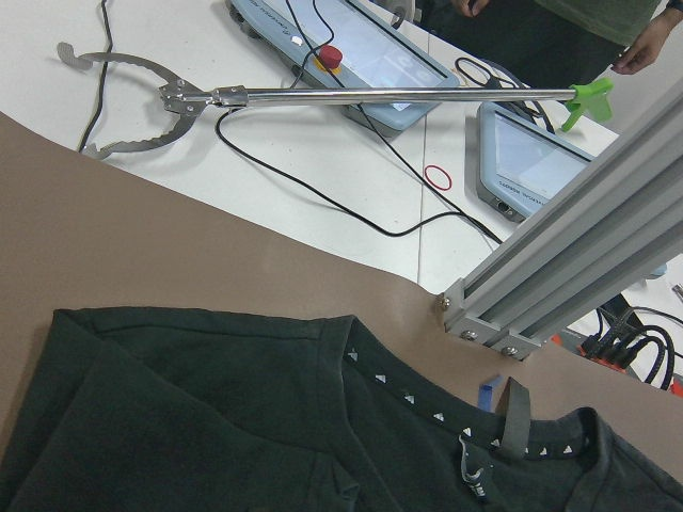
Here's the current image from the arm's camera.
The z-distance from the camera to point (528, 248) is 0.27 metres.
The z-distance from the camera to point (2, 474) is 0.19 metres.
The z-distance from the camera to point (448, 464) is 0.27 metres.
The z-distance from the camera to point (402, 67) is 0.71 metres.
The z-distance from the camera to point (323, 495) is 0.24 metres.
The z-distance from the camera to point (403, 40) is 0.75 metres.
